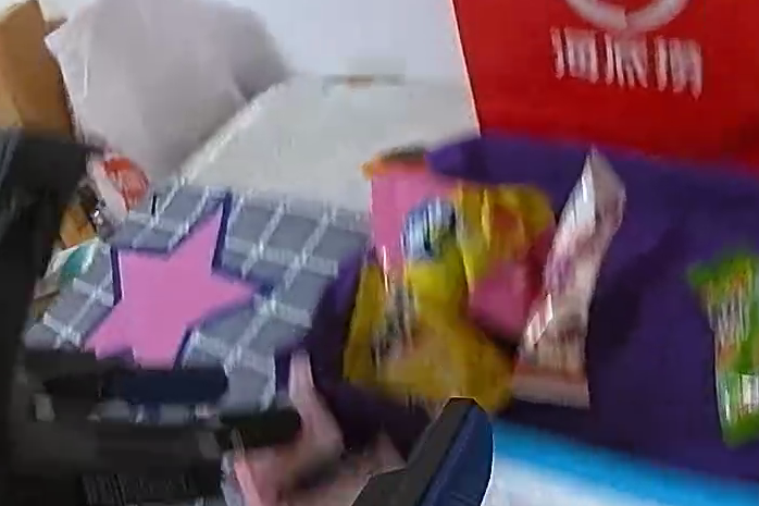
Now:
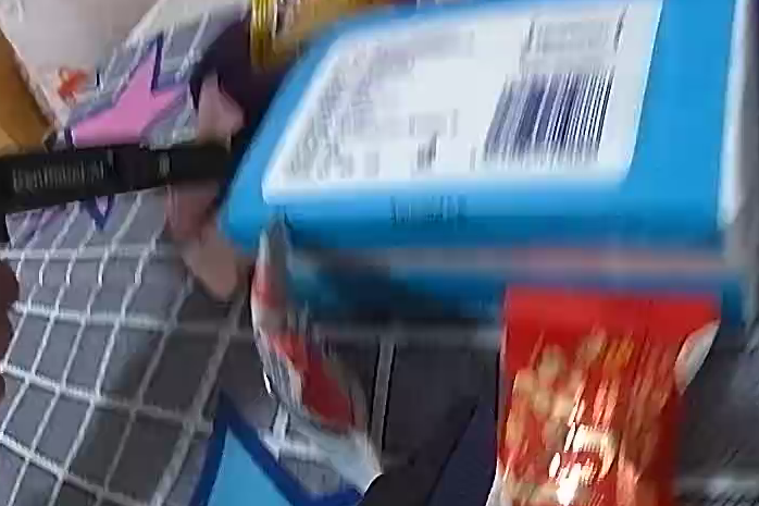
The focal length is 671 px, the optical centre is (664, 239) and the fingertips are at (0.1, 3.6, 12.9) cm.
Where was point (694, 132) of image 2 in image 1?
out of view
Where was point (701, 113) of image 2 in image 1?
out of view
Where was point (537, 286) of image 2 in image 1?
out of view
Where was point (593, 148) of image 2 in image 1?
out of view
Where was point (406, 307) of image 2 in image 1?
out of view
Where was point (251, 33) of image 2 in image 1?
[349, 336]
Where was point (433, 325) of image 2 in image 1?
out of view
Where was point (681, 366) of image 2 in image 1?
out of view
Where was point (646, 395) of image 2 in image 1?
out of view
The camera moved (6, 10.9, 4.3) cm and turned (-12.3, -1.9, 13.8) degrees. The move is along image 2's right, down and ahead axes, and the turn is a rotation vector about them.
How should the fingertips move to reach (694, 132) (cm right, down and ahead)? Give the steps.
Same point in image 1: out of view, so can't triangulate
Depth by eye: about 14.6 cm
Right of the camera = (x - centre x) * depth / focal length = (694 - 664) * 14.6 / 671 = 0.7 cm
Down from the camera = (y - centre y) * depth / focal length = (132 - 239) * 14.6 / 671 = -2.3 cm
From the fingertips = (right, down, depth) - fingertips = (0.7, -2.3, 14.6) - (0.1, 3.6, 12.9) = (0.6, -5.9, 1.7) cm
Would closing now pinch that exact spot? no
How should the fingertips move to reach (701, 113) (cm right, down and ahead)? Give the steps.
Same point in image 1: out of view, so can't triangulate
Depth by eye: about 14.8 cm
Right of the camera = (x - centre x) * depth / focal length = (701 - 664) * 14.8 / 671 = 0.8 cm
Down from the camera = (y - centre y) * depth / focal length = (113 - 239) * 14.8 / 671 = -2.8 cm
From the fingertips = (right, down, depth) - fingertips = (0.8, -2.8, 14.8) - (0.1, 3.6, 12.9) = (0.7, -6.4, 1.9) cm
Would closing now pinch that exact spot? no
